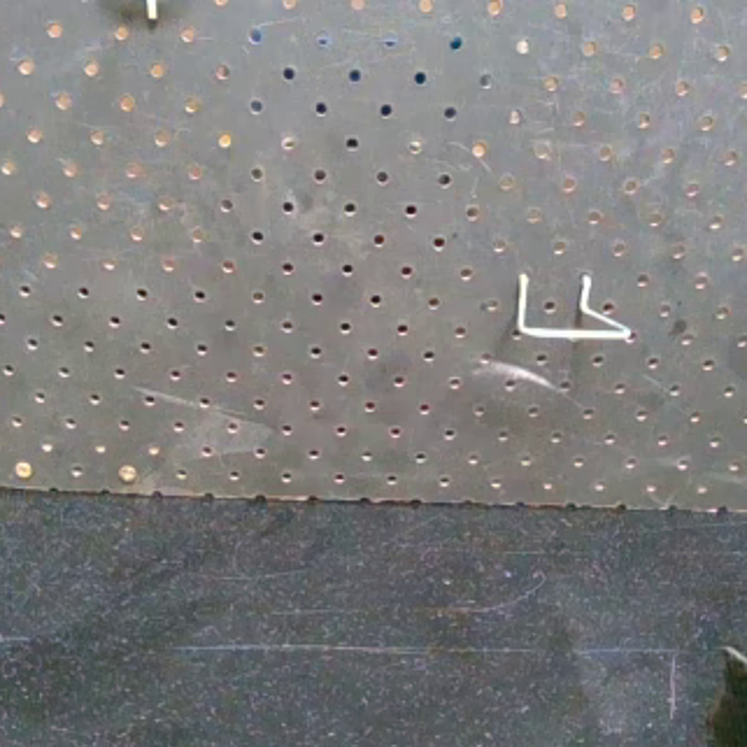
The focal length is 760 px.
the pegboard located at <50, 245> distance (gripper tips): 28.3 centimetres.
the hook located at <617, 333> depth: 32.2 centimetres.
the hook located at <617, 333> left-right offset: 10.9 centimetres right.
